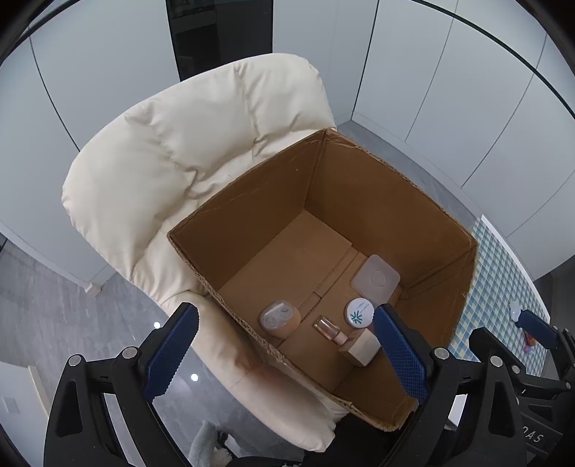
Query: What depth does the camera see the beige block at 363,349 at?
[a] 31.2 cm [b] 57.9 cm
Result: a
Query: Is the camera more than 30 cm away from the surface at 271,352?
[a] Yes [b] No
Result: b
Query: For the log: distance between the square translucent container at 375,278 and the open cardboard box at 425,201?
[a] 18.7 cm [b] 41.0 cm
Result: a
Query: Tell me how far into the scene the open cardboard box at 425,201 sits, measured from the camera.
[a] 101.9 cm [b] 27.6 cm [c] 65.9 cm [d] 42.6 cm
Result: b
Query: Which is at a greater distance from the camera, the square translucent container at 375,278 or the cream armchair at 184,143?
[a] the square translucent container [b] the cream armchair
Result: a
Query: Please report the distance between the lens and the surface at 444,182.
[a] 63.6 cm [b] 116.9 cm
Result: b
